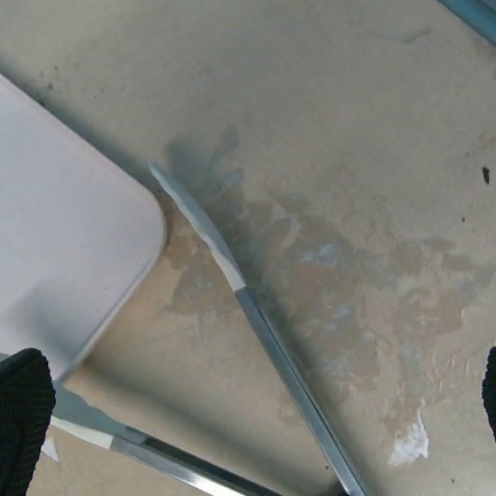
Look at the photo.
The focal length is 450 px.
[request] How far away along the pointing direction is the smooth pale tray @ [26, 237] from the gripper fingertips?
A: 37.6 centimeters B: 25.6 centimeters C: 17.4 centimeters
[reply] C
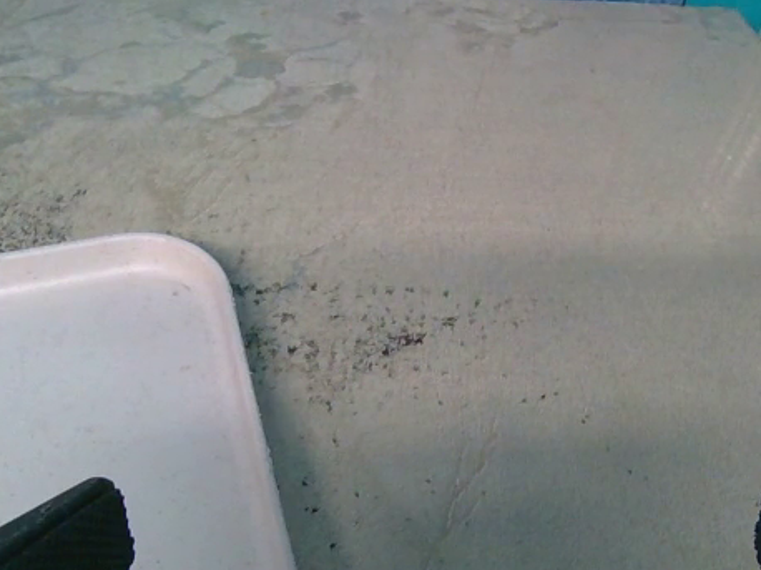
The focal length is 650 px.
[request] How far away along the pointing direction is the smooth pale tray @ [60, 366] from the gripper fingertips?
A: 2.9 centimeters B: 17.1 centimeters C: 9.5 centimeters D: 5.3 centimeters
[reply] C
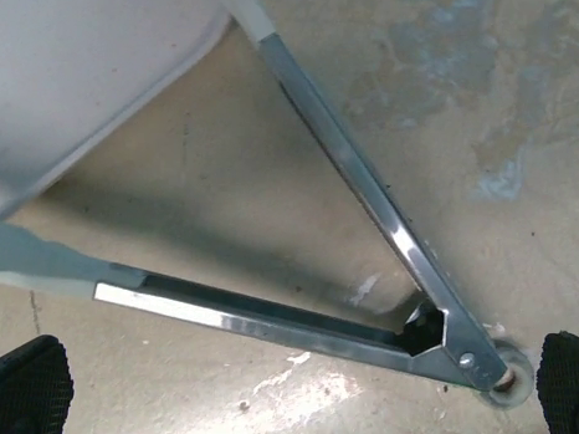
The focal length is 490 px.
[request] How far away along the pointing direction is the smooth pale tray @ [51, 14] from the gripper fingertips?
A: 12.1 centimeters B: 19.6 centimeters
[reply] A
